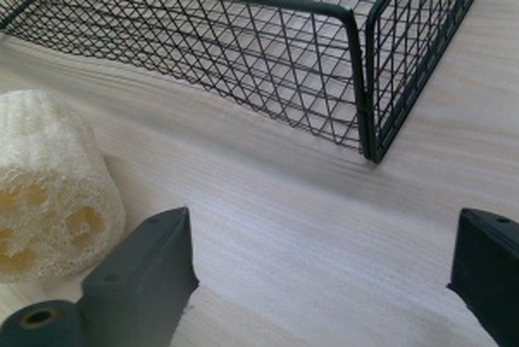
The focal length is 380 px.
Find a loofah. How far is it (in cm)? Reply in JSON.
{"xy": [23, 185], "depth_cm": 14.3}
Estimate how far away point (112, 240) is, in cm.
18.2
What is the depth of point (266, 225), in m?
0.17
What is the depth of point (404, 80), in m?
0.19
